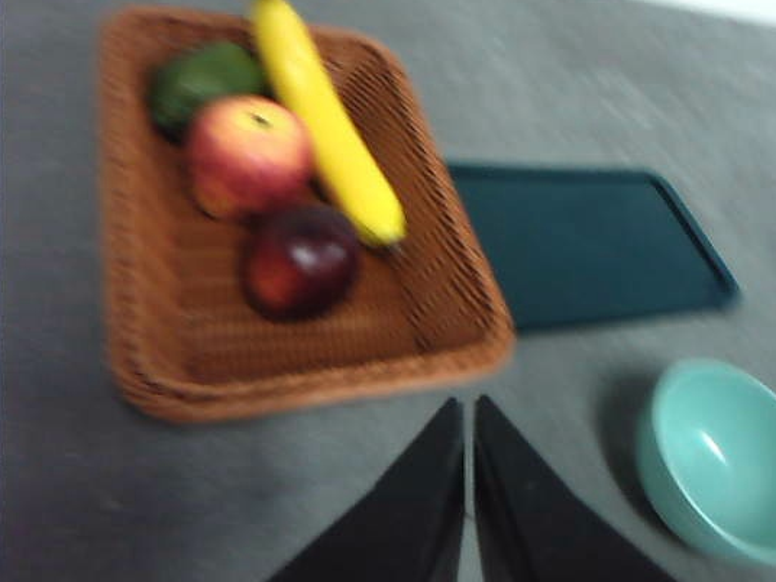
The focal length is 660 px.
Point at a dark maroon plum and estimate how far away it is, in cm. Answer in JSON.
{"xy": [301, 259], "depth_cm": 33.7}
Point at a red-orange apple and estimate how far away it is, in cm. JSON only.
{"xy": [245, 154], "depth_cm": 35.9}
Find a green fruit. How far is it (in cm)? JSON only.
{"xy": [203, 83], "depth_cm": 39.6}
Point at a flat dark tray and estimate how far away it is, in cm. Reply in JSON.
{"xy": [589, 243], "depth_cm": 53.4}
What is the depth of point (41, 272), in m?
0.350
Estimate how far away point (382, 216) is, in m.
0.403
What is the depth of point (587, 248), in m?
0.530
